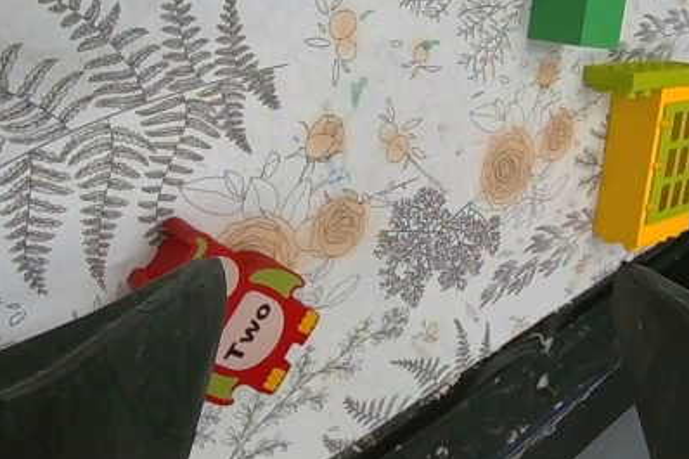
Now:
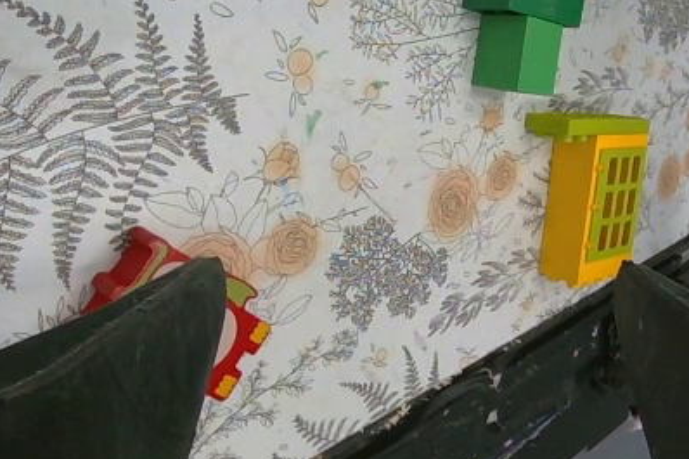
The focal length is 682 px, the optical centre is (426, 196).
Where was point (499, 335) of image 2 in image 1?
[552, 300]
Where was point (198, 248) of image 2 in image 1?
[239, 235]
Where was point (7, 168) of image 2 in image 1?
[28, 165]
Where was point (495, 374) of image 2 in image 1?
[547, 339]
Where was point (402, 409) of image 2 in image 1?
[452, 380]
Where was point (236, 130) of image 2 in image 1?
[275, 105]
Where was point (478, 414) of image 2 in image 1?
[529, 380]
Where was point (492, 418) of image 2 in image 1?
[543, 382]
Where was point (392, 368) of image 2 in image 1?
[443, 342]
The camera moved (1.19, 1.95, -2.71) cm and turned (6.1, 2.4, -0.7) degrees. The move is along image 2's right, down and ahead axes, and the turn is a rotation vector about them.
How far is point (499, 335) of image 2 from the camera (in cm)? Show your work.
Same point in image 1: (552, 300)
Lens distortion: small
Without the rotation = (552, 300) rotated by (-6.1, -2.4, 0.7) degrees = (523, 376)
Disparity in y = 376 − 335 = 41 px
Pixels from centre = 376 − 196 = 180 px
Depth = (focal length × move down − pixels from centre × move ahead) / disparity = (682 × 1.95 − 180 × (-2.71)) / 41 = (1329.9 − (-487.8)) / 41 = 1817.7 / 41 = 44.3 cm
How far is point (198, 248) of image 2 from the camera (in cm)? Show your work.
Same point in image 1: (239, 235)
Lens distortion: small
Without the rotation = (239, 235) rotated by (-6.1, -2.4, 0.7) degrees = (205, 307)
Disparity in y = 307 − 248 = 59 px
Pixels from centre = 307 − 196 = 111 px
Depth = (focal length × move down − pixels from centre × move ahead) / disparity = (682 × 1.95 − 111 × (-2.71)) / 59 = (1329.9 − (-300.81)) / 59 = 1630.71 / 59 = 27.6 cm
